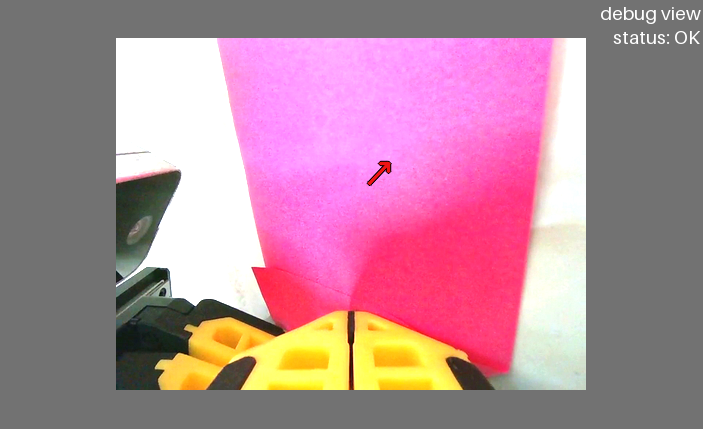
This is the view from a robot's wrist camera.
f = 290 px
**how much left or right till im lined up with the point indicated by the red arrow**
0.8 centimetres right

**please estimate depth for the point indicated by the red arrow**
7.0 centimetres

